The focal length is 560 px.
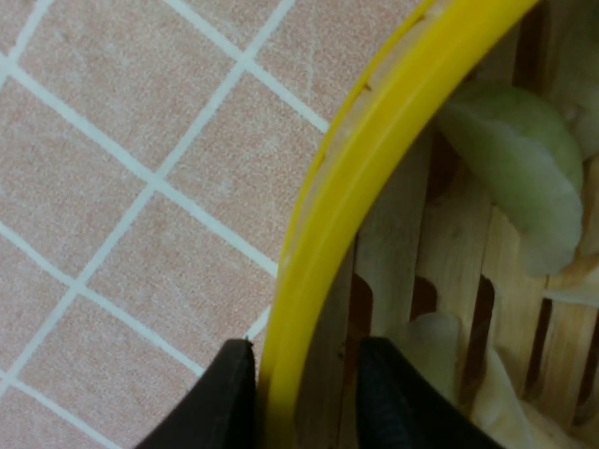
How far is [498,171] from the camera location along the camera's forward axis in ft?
0.357

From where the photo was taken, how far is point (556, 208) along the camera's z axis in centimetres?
10.8

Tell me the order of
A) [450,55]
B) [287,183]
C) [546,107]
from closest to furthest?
[450,55] < [546,107] < [287,183]

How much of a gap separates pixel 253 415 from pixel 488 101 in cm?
7.2

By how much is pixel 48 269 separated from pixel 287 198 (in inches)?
2.83

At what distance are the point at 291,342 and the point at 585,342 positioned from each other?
0.257 feet

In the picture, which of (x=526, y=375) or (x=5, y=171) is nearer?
(x=526, y=375)

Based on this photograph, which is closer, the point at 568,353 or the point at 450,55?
the point at 450,55

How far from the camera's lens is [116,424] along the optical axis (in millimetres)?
175

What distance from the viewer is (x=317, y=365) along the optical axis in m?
0.135

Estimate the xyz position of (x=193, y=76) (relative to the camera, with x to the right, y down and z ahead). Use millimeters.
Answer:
(-27, -38, 145)

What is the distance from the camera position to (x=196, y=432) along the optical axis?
0.266 ft

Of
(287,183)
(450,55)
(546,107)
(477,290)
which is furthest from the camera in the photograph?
(287,183)

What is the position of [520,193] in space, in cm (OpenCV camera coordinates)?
(4.2, -0.6, 10.9)

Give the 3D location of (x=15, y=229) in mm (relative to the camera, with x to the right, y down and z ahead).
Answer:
(-80, 2, 159)

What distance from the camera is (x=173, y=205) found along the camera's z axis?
0.155m

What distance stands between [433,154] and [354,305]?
0.038 m

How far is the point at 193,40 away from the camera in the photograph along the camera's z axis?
0.470 ft

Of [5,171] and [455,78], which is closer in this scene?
[455,78]

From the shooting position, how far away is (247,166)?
0.151 metres

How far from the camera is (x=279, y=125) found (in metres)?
0.148

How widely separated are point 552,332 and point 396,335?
3.5 cm

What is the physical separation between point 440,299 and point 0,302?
12.5 cm
